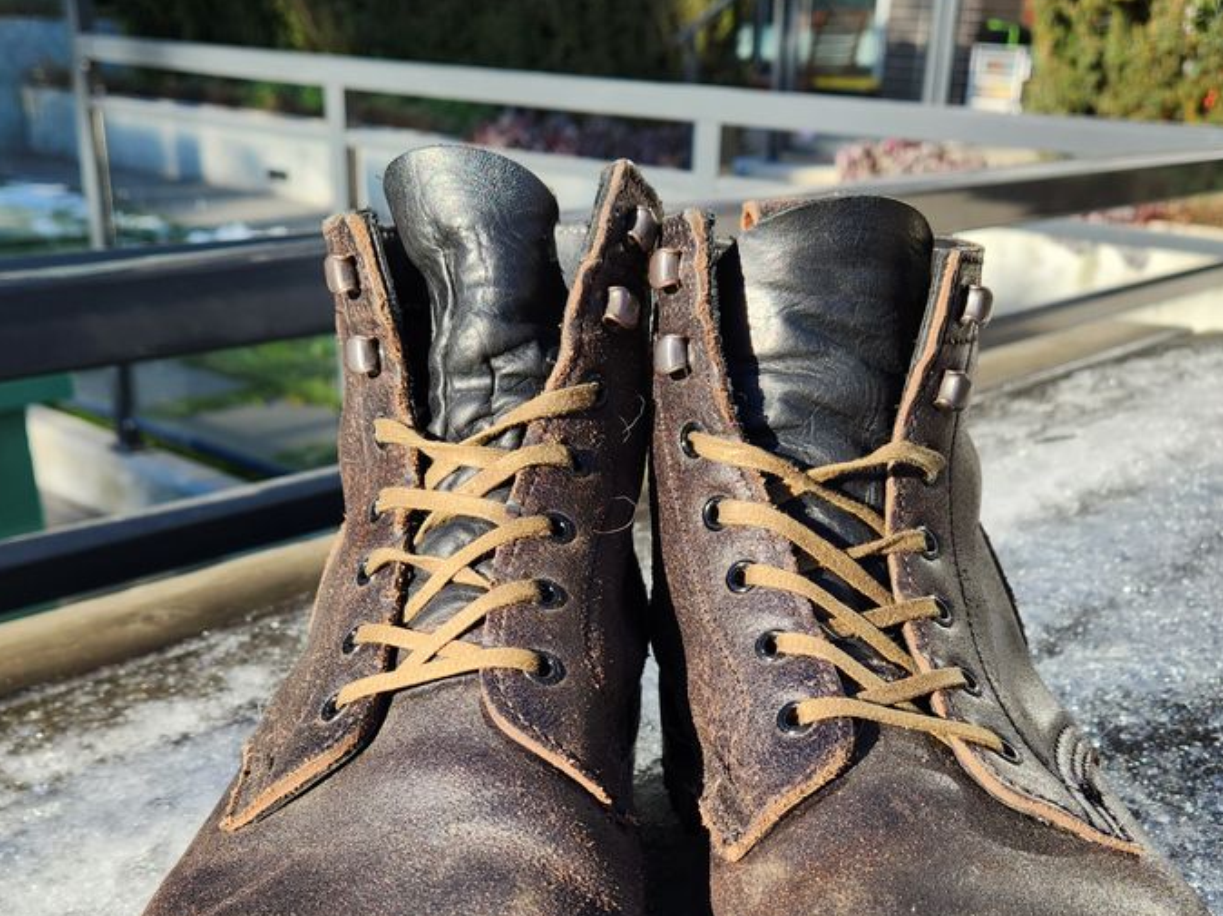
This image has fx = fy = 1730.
| the boot shaft at (459, 383) / the brown waxed leather boot at (412, 878) distance | 0.156 meters |
| distant one of the boot shaft at (459, 383), the spot at (474, 837) | the boot shaft at (459, 383) |
| depth to the brown waxed leather boot at (412, 878) | 0.376 meters |
| depth at the spot at (429, 858) | 0.381 meters |
| the spot at (450, 354) z distance from camera | 0.467 meters |
| distance from camera to the spot at (822, 886) | 0.385 meters |
| the spot at (429, 858)–the spot at (474, 837) distance | 0.012 meters |
